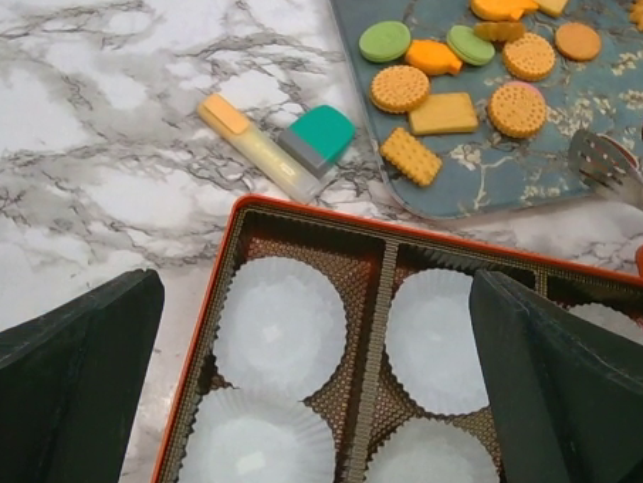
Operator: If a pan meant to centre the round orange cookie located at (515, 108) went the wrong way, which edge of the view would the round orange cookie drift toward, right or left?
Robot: Right.
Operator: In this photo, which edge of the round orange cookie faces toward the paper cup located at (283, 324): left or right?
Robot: Left.
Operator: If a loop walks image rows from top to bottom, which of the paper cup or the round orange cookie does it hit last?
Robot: The paper cup.
